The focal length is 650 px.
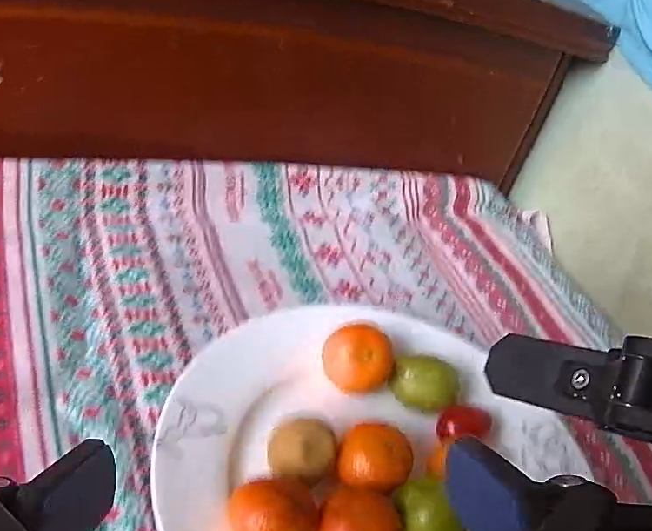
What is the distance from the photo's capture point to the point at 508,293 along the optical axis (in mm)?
402

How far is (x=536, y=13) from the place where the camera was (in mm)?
381

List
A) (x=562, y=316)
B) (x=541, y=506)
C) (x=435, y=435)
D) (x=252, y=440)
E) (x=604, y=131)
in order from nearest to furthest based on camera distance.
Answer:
(x=541, y=506)
(x=252, y=440)
(x=435, y=435)
(x=562, y=316)
(x=604, y=131)

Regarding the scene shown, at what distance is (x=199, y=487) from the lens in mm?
226

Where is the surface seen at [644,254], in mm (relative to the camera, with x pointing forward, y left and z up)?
(407, -218, 9)

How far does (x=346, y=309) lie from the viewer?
323mm

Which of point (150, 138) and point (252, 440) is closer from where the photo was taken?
point (252, 440)

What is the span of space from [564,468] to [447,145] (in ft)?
0.80

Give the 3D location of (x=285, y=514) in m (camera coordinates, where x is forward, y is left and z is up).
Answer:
(0.210, 0.013, -0.084)

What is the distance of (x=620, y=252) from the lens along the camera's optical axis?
1.396 ft

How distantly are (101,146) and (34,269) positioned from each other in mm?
89

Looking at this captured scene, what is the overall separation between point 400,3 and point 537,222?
0.22m

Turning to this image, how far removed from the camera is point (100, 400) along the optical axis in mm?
251

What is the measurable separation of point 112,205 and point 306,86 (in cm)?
13.2

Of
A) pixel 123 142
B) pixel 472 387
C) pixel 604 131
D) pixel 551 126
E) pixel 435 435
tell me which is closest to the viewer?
pixel 435 435

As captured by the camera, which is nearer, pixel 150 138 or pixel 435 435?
pixel 435 435

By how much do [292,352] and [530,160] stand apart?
0.30 m

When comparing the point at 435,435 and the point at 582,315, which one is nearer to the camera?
the point at 435,435

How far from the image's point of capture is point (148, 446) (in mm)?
243

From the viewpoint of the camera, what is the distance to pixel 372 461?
0.798 feet

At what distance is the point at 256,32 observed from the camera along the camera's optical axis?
1.108 feet

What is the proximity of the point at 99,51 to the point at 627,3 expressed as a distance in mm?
358

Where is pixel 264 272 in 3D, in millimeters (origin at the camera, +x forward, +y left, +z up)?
(348, 33, -4)
